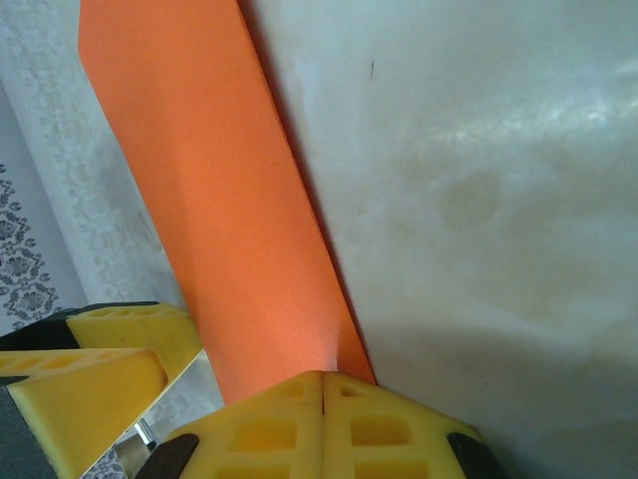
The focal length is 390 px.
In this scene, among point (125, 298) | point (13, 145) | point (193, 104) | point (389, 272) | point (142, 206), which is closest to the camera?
point (389, 272)

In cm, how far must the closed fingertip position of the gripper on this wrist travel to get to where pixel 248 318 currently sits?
3.7

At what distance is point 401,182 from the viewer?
59 millimetres

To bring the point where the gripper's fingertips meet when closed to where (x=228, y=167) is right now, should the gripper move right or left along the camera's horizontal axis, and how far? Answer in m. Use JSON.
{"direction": "left", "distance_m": 0.023}

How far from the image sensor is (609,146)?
38 mm

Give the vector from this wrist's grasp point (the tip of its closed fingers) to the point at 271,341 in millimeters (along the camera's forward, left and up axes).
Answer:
(20, 14, 7)

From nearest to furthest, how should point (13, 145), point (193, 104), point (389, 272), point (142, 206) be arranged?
point (389, 272), point (193, 104), point (142, 206), point (13, 145)

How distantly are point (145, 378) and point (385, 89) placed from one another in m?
0.120

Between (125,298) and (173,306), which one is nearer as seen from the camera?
(173,306)

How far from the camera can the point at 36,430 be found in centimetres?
11.0

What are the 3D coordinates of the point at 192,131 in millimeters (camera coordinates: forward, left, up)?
(105, 34, 30)

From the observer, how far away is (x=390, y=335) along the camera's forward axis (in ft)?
0.239

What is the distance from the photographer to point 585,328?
0.148 ft

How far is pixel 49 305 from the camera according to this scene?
621 millimetres

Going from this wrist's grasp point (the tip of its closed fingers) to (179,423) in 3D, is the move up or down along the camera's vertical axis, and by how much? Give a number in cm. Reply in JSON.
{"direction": "down", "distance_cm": 10.5}

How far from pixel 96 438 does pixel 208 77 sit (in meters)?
0.109

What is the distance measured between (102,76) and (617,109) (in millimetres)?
168

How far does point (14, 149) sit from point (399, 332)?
716 mm

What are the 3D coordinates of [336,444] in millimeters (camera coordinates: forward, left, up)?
(61, -3, -31)

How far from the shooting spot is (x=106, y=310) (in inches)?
7.23

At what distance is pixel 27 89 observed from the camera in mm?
356

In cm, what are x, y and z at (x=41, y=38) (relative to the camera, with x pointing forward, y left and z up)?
(23.0, 16.5, 12.2)

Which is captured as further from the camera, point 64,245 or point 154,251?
point 64,245

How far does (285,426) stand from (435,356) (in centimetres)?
3.0

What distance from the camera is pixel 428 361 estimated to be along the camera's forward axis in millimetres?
67

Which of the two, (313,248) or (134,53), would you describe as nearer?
(313,248)
